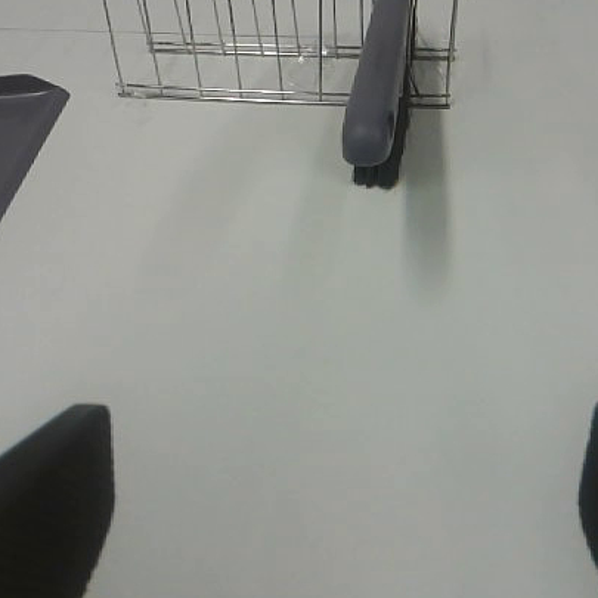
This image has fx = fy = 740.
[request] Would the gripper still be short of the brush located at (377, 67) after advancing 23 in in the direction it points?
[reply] No
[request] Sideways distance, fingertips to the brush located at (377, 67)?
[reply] 26 mm right
